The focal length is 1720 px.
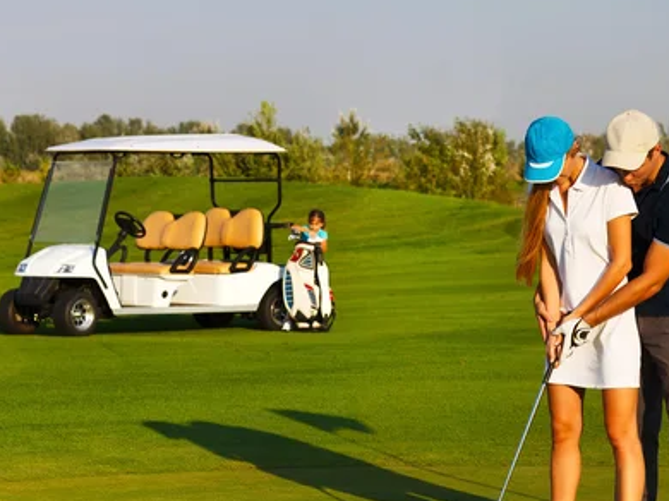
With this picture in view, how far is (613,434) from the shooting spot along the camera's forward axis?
6890 mm

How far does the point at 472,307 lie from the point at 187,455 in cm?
1337

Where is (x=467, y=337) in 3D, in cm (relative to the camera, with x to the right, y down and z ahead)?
(150, 98, 1937)

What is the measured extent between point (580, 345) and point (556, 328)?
0.14 metres

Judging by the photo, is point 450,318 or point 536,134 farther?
point 450,318

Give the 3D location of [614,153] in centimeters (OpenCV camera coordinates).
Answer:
(109, -38, 670)

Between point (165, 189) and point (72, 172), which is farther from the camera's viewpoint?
point (165, 189)

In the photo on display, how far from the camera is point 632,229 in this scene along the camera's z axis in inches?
273

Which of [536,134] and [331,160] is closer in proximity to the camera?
[536,134]

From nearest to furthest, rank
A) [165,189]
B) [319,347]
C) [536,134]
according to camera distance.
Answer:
[536,134] < [319,347] < [165,189]

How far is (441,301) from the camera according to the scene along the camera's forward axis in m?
25.7

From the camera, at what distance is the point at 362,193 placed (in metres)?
49.2

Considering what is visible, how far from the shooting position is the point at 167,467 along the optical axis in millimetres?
10451

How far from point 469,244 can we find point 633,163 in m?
34.6

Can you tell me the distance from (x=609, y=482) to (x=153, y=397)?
5.63 m

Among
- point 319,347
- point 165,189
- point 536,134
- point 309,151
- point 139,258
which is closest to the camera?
point 536,134

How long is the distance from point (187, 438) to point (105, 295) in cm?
907

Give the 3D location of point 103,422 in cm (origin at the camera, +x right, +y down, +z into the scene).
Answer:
(-168, 126, 1254)

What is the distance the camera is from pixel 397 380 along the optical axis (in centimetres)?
1514

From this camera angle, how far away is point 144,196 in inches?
1990

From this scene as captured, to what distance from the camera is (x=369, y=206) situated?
47.8 metres

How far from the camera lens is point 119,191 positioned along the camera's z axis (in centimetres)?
5184

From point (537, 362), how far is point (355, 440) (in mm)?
5066
